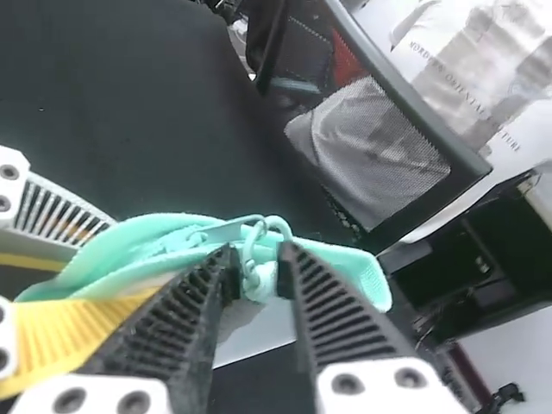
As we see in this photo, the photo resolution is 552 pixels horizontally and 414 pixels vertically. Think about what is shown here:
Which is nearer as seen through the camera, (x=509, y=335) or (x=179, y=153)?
(x=179, y=153)

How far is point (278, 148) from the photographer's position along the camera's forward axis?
57.8cm

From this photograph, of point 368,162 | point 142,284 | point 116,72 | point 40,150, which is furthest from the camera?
point 368,162

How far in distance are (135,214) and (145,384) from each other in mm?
323

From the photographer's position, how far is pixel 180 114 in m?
0.502

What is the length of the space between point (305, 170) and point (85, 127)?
0.993 ft

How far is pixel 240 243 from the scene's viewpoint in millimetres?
132

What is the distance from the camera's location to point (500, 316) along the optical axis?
57.17 inches

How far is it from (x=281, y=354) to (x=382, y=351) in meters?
0.312

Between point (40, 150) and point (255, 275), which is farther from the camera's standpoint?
point (40, 150)

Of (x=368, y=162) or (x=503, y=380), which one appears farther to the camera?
(x=503, y=380)

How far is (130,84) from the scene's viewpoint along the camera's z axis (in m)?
0.483

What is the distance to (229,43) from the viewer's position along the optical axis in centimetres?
69.0

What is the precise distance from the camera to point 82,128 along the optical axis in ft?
1.325

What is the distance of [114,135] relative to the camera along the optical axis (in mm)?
422

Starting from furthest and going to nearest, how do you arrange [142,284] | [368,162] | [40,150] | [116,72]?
[368,162] → [116,72] → [40,150] → [142,284]

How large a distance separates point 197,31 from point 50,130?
0.354 metres

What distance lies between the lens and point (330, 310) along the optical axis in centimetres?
9.5

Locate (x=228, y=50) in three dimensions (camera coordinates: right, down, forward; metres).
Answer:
(-0.072, -0.258, 0.673)

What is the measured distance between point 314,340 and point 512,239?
1507 millimetres

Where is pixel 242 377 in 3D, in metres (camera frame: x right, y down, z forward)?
(-0.024, 0.152, 0.340)

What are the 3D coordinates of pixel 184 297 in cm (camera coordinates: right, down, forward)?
(-2.2, 2.5, 10.0)

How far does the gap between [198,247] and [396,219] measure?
0.565 meters
